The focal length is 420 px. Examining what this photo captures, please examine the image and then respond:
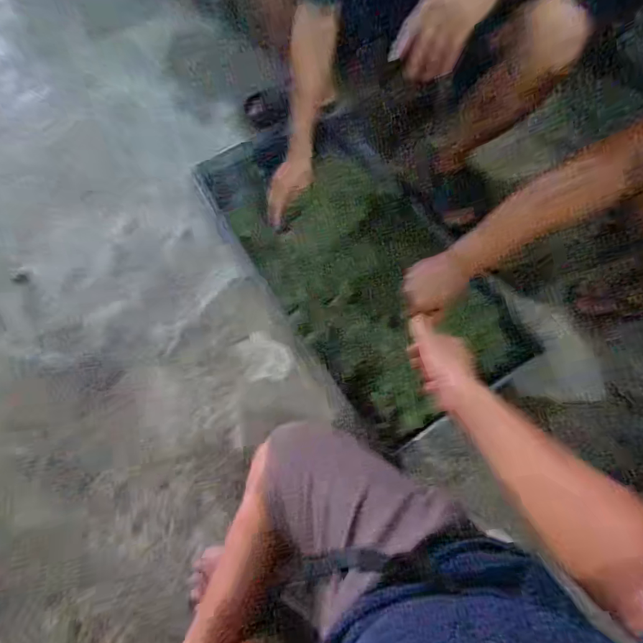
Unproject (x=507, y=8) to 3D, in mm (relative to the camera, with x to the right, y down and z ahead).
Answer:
(295, -495, 663)

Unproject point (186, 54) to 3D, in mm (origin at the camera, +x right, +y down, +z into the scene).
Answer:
(-436, -860, 1350)

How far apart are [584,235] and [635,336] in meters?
0.185

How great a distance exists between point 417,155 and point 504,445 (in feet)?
2.067

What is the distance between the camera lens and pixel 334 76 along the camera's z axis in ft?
2.714

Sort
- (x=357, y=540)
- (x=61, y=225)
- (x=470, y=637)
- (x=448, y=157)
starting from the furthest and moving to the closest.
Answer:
(x=61, y=225) > (x=448, y=157) > (x=357, y=540) > (x=470, y=637)

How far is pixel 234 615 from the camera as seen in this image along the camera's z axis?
54.1 cm

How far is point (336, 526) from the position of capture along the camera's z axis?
492 mm

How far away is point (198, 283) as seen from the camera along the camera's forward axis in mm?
970

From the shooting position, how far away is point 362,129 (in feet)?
2.837

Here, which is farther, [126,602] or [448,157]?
[448,157]

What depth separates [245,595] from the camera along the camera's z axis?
21.70 inches

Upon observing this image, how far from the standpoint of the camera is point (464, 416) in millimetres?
472

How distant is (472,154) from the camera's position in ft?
2.677

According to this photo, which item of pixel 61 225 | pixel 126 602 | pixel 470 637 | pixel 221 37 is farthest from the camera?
pixel 221 37

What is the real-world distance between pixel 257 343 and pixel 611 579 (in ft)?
2.210

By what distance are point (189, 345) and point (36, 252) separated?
0.495 metres

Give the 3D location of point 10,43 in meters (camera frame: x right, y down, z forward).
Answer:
(-1.085, -0.968, 1.462)

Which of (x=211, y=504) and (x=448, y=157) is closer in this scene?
(x=211, y=504)

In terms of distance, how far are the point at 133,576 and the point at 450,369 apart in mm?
626

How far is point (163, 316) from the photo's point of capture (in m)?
0.941

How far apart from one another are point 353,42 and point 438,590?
87.5cm

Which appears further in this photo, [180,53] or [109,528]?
[180,53]
